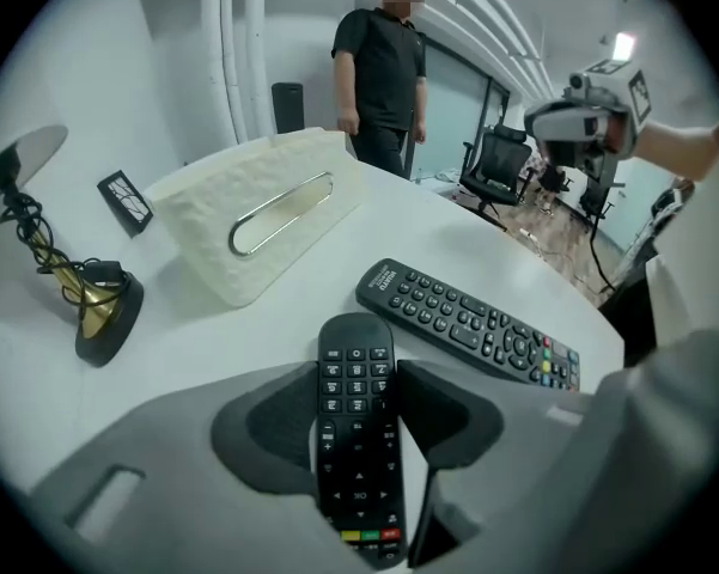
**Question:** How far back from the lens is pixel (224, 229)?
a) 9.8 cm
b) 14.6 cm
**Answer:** a)

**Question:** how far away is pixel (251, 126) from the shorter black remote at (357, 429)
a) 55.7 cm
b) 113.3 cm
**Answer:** b)

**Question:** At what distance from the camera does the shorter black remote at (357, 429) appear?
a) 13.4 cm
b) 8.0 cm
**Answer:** b)

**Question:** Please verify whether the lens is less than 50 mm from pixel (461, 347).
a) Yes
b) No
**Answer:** b)

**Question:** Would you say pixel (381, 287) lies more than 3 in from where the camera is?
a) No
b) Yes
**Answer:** b)

